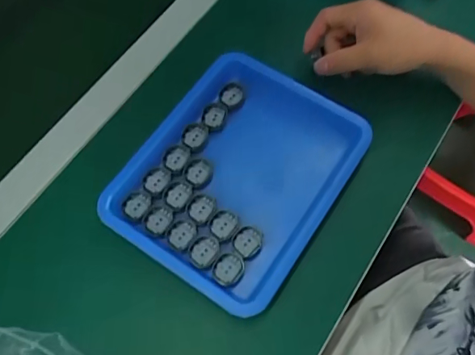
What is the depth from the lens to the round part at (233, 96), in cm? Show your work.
Opposite edges: (240, 86), (224, 105)
Physical size across the line of sight ≈ 2.6 cm
Apparent size = √((240 − 224)² + (105 − 86)²) = 25 px
Focal length ≈ 450 px
Depth = focal length × physical size ÷ apparent size = 450 × 2.6 ÷ 25 = 46.8 cm
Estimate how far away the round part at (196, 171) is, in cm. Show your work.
Opposite edges: (198, 159), (198, 188)
Physical size across the line of sight ≈ 2.9 cm
Apparent size = 188 − 159 = 29 px
Depth = focal length × physical size ÷ apparent size = 450 × 2.9 ÷ 29 = 45.0 cm
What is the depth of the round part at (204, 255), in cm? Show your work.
Opposite edges: (204, 236), (204, 269)
Physical size across the line of sight ≈ 2.9 cm
Apparent size = 269 − 236 = 33 px
Depth = focal length × physical size ÷ apparent size = 450 × 2.9 ÷ 33 = 39.5 cm
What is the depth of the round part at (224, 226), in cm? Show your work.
Opposite edges: (232, 213), (215, 237)
Physical size across the line of sight ≈ 2.7 cm
Apparent size = √((232 − 215)² + (237 − 213)²) = 29 px
Depth = focal length × physical size ÷ apparent size = 450 × 2.7 ÷ 29 = 41.9 cm
